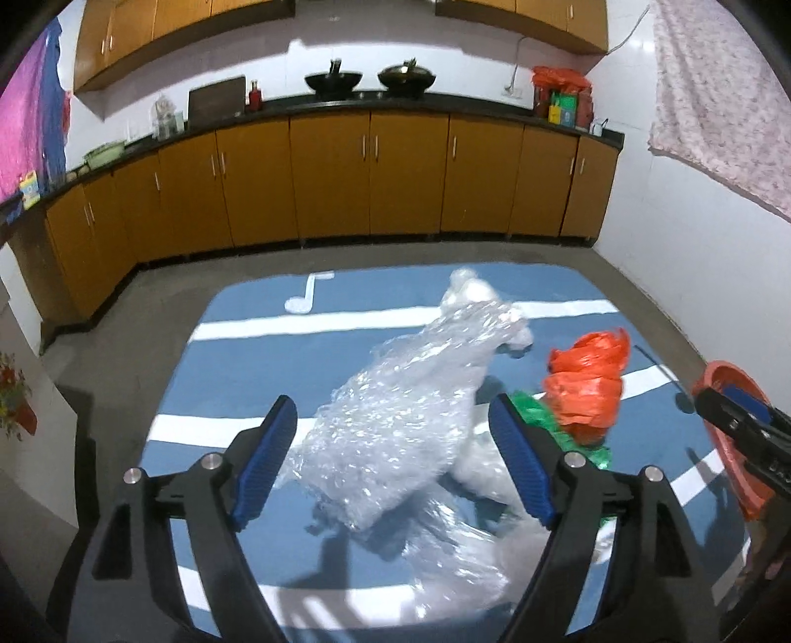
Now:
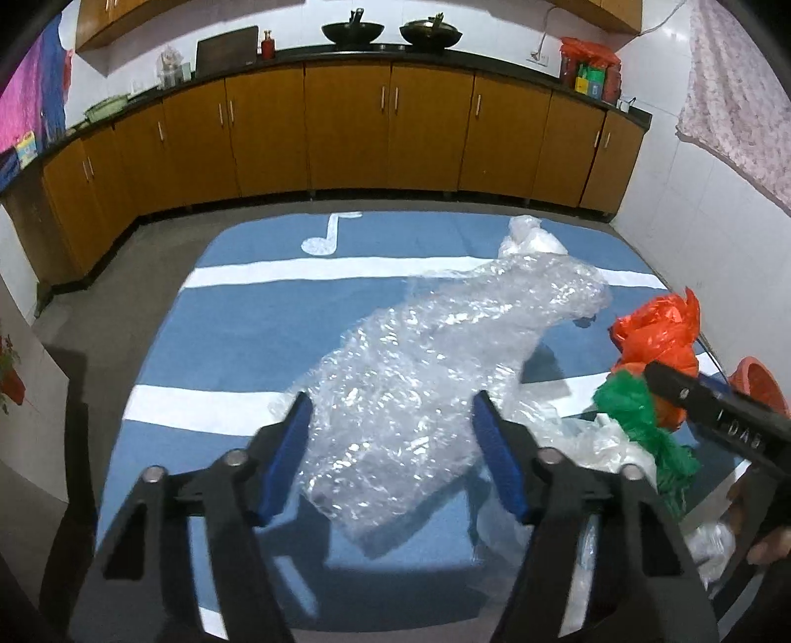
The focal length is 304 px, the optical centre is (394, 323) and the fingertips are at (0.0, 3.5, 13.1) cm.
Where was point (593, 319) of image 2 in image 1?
[526, 351]
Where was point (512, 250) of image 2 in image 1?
[450, 300]
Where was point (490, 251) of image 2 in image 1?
[436, 300]
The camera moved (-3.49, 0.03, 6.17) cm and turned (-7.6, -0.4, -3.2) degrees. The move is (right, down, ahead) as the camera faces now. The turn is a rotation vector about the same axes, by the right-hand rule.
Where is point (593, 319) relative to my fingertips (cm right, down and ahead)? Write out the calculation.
Same point in image 1: (526, 351)
Lens distortion: too large to triangulate
Depth by eye ≈ 22.4 cm
Right of the camera ≈ 17.3 cm
Down from the camera ≈ -0.4 cm
From the fingertips = (right, down, depth) - fingertips = (17.3, -0.4, 22.4) - (0.0, 3.5, 13.1) = (17.3, -3.9, 9.3) cm
Would the fingertips close on that exact spot? no
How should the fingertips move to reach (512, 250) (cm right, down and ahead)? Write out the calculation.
Same point in image 1: (450, 300)
Lens distortion: too large to triangulate
Depth by eye ≈ 22.8 cm
Right of the camera ≈ 9.6 cm
Down from the camera ≈ -5.9 cm
From the fingertips = (right, down, depth) - fingertips = (9.6, -5.9, 22.8) - (0.0, 3.5, 13.1) = (9.6, -9.4, 9.7) cm
Would the fingertips close on that exact spot? no
